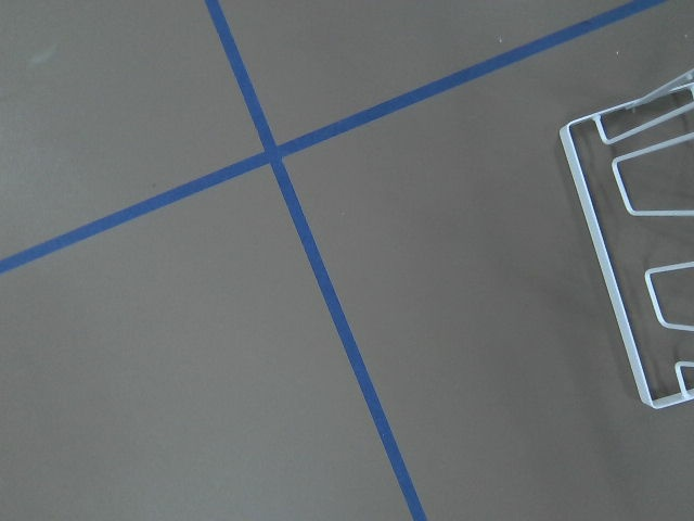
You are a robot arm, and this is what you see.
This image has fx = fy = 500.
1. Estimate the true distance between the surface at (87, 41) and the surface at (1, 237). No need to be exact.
My estimate is 0.17 m.
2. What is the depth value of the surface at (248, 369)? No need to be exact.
Somewhere near 0.41 m.
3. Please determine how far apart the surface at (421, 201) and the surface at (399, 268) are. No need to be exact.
Around 0.06 m.
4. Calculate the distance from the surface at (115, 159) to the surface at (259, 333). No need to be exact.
Around 0.18 m.
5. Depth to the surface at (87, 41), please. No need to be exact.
About 0.40 m.
